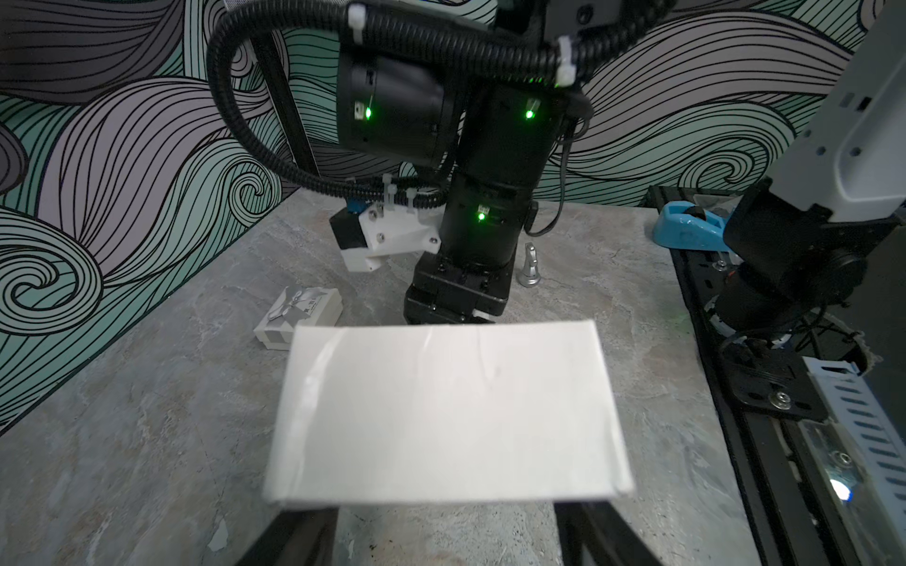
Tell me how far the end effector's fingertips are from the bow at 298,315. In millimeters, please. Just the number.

329

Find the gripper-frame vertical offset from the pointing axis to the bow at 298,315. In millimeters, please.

down: 108

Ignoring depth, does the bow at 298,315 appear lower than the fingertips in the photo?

no

